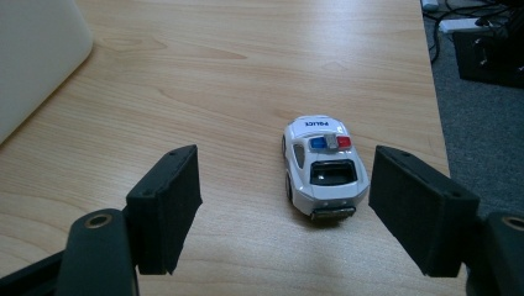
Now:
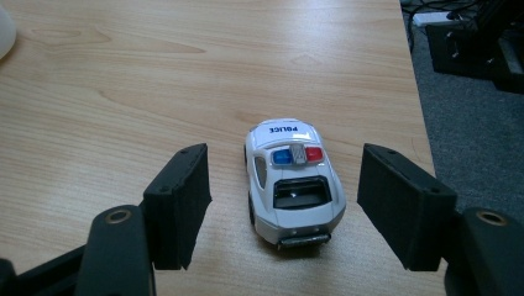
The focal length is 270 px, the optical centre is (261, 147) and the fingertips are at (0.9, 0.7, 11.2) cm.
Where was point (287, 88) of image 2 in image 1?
[318, 90]
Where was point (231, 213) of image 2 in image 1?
[271, 192]
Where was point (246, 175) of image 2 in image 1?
[283, 161]
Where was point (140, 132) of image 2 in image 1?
[194, 124]
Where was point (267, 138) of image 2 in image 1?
[304, 130]
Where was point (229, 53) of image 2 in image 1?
[267, 59]
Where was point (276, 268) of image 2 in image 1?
[308, 235]
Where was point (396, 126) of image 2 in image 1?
[414, 125]
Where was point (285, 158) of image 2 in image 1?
[321, 144]
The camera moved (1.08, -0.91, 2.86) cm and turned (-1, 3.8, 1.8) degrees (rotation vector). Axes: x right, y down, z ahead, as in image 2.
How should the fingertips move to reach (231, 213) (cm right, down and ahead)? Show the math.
Match in image 1: (271, 192)
Lens distortion: small
Corrected for the turn = (271, 192) rotated by (1, -3.8, -1.8) degrees = (254, 187)
Shift in y = 187 - 213 = -26 px
Pixels from centre = 187 - 147 = 40 px
Depth = (focal length * move down - pixels from centre * move ahead) / shift = (270 * (-0.91) - 40 * 2.86) / (-26) = (-245.7 - 114.4) / (-26) = -360.1 / (-26) = 13.9 cm
Right of the camera = (x - centre x) * depth / focal length = (231 - 261) * 13.9 / 270 = -1.5 cm
Down from the camera = (y - centre y) * depth / focal length = (213 - 147) * 13.9 / 270 = 3.4 cm
From the fingertips = (right, down, depth) - fingertips = (-1.5, 3.4, 13.9) - (0.9, 0.7, 11.2) = (-2.4, 2.7, 2.7) cm
Between the fingers? no
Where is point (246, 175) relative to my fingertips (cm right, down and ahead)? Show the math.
Match in image 1: (283, 161)
Lens distortion: small
Corrected for the turn = (283, 161) rotated by (1, -3.8, -1.8) degrees = (265, 156)
Shift in x = 265 - 246 = 19 px
Pixels from centre = 265 - 261 = 4 px
Depth = (focal length * move right - pixels from centre * move ahead) / shift = (270 * 1.08 - 4 * 2.86) / 19 = (291.6 - 11.44) / 19 = 280.16 / 19 = 14.7 cm
Right of the camera = (x - centre x) * depth / focal length = (246 - 261) * 14.7 / 270 = -0.8 cm
Down from the camera = (y - centre y) * depth / focal length = (175 - 147) * 14.7 / 270 = 1.5 cm
From the fingertips = (right, down, depth) - fingertips = (-0.8, 1.5, 14.7) - (0.9, 0.7, 11.2) = (-1.7, 0.8, 3.5) cm
Between the fingers? no
